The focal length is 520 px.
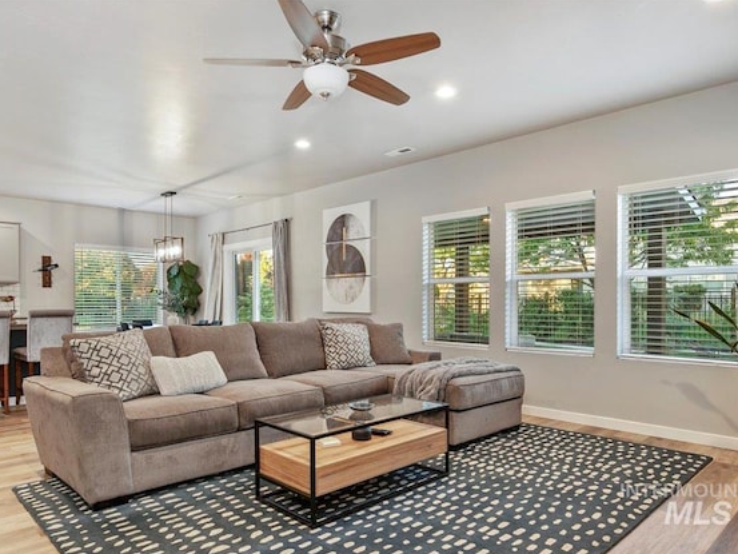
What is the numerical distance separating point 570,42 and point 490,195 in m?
2.20

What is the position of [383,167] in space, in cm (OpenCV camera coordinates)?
(17, -130, 615)

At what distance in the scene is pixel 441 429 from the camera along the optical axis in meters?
3.15

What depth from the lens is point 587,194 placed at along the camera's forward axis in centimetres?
453

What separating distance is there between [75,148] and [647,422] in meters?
5.78

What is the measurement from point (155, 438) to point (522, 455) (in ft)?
7.82

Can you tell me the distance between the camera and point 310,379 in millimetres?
3995

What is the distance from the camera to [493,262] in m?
5.20

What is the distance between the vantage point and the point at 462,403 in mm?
3687

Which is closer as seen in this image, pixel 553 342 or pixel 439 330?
pixel 553 342

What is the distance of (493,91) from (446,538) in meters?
3.04

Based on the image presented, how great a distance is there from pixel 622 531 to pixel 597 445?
4.96 ft

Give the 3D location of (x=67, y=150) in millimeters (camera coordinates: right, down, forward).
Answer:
(-3039, -1277, 5155)

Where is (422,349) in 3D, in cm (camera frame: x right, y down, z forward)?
(60, 81, 585)

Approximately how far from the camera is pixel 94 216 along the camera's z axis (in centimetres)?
819

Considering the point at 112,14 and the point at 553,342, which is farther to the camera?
the point at 553,342

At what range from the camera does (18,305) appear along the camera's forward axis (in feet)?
24.2

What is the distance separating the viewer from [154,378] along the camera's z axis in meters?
3.39

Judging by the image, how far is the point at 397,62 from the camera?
11.1 feet

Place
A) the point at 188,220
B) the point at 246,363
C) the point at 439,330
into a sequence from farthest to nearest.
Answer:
1. the point at 188,220
2. the point at 439,330
3. the point at 246,363

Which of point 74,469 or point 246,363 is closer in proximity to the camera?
point 74,469

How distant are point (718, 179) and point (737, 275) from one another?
0.72 metres

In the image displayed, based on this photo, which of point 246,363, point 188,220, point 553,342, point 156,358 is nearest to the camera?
point 156,358
